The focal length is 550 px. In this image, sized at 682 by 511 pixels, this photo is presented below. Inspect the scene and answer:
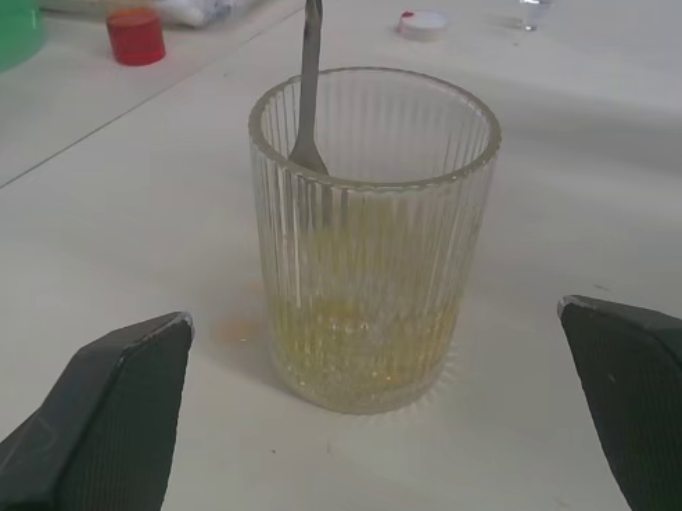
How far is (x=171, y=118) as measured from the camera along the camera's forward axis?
334 mm

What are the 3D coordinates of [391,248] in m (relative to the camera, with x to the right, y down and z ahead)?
(0.013, -0.002, 0.144)

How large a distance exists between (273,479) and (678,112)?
324 mm

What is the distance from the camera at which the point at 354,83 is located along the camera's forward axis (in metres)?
0.17

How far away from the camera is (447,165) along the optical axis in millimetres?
174

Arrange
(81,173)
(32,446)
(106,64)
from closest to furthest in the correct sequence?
(32,446), (81,173), (106,64)

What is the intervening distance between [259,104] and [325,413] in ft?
0.32

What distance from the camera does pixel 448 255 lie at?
6.23 inches

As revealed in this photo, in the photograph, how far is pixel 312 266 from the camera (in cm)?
15.1

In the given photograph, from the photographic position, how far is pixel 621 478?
0.08 m

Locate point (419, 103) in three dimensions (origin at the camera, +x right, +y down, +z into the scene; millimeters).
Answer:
(24, -47, 171)

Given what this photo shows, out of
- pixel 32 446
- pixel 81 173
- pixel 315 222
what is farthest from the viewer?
pixel 81 173

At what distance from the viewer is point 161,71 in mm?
386

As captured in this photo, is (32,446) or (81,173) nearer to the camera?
(32,446)

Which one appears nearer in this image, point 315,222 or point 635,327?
point 635,327

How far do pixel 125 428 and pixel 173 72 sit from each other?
361mm

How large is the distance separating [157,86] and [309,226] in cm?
27.5

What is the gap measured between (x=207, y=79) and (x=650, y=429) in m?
0.36

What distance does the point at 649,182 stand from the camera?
10.95 inches

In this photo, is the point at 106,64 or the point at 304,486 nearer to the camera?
the point at 304,486

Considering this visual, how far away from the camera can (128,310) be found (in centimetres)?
21.1

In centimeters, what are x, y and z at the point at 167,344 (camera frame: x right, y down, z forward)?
(-2.8, 1.4, 8.6)

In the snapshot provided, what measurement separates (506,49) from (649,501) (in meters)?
0.40
